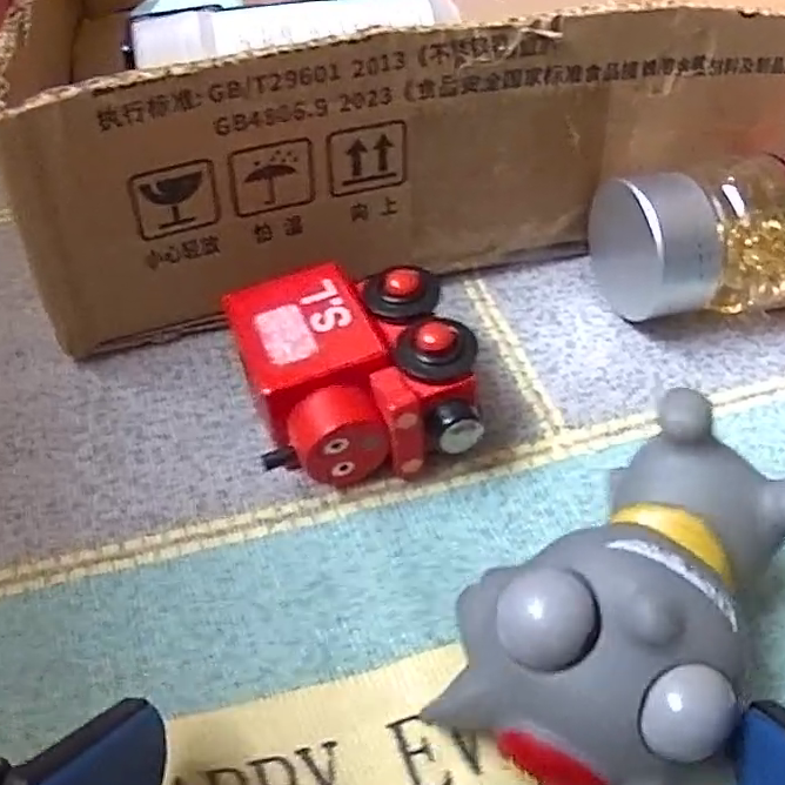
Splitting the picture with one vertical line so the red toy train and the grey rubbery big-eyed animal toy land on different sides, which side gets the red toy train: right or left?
Left
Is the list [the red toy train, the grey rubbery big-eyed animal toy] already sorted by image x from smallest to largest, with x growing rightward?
Yes
